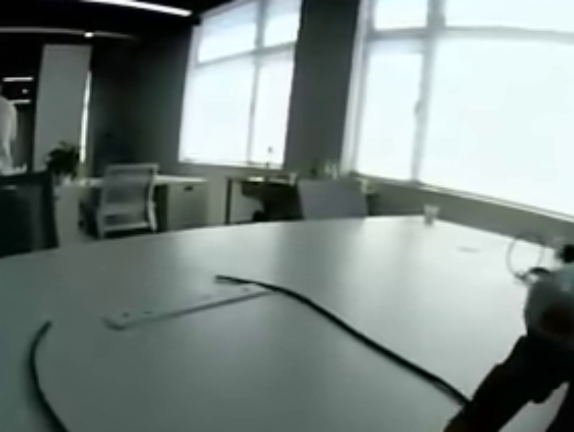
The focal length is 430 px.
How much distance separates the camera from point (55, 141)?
5.638 metres

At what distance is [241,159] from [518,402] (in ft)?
13.313

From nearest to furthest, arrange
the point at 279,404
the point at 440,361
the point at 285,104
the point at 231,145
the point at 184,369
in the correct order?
the point at 279,404 → the point at 184,369 → the point at 440,361 → the point at 285,104 → the point at 231,145

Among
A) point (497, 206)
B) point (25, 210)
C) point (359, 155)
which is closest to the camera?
point (25, 210)

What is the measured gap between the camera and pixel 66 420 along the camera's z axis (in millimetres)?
335

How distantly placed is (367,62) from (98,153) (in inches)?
194.78

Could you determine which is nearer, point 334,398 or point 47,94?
point 334,398

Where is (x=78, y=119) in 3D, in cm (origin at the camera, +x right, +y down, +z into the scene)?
(-310.8, -160.8, 586.1)

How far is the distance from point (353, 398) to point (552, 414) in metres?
0.237

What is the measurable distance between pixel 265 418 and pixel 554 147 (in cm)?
240.6

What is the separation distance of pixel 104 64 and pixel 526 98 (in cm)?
652.5

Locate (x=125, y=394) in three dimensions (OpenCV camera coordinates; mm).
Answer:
(-171, 171, 391)

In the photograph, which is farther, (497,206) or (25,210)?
(497,206)

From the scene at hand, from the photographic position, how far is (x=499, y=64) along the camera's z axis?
2362 millimetres

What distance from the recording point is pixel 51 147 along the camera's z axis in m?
5.619

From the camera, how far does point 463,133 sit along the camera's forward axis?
2550 mm

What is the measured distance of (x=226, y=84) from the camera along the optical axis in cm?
443.6

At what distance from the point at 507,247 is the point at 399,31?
200.0cm

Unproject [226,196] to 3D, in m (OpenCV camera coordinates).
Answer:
(-0.537, -0.185, 3.859)

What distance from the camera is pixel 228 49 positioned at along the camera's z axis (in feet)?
14.542

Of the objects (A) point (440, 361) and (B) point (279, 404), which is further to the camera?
(A) point (440, 361)

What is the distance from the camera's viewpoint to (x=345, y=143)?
318.5cm

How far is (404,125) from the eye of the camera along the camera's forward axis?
2.880m
